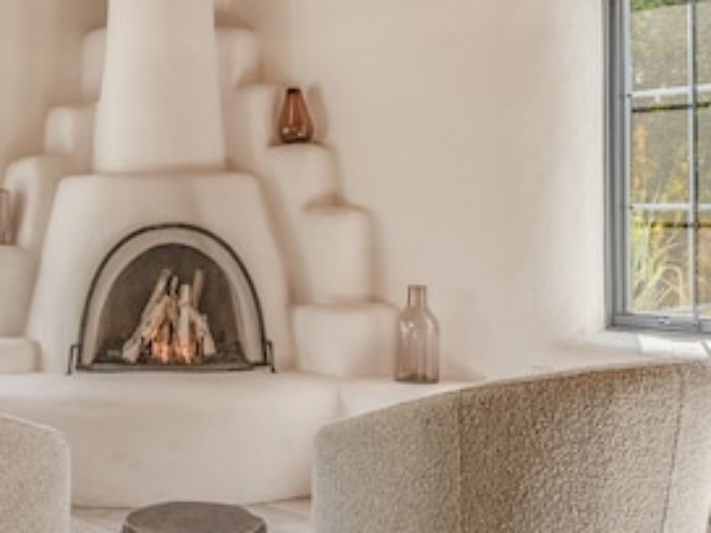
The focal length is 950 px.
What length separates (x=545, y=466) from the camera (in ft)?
6.72

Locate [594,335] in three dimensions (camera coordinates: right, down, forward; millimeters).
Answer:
(911, 265, 4025)

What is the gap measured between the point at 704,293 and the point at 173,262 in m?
2.13

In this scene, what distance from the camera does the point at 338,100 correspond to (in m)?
4.55

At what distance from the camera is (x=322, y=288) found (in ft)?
14.4

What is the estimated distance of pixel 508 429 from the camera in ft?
6.71

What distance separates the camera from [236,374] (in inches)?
161

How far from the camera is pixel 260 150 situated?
451cm

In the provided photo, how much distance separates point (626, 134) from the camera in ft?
13.4

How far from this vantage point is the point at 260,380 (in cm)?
404

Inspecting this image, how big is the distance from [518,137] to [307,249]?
105cm

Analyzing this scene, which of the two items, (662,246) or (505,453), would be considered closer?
(505,453)

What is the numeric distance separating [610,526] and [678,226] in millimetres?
2102

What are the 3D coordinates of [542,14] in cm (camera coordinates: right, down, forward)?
(72, -102, 397)

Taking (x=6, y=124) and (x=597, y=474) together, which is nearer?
(x=597, y=474)

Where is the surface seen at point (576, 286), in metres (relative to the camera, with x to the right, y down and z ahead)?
(0.85, 0.07, 4.05)

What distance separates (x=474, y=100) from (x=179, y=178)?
131 centimetres

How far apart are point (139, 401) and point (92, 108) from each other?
163 cm

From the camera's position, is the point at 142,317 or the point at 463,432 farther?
the point at 142,317

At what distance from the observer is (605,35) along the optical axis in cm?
406

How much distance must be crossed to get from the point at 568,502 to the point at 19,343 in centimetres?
277
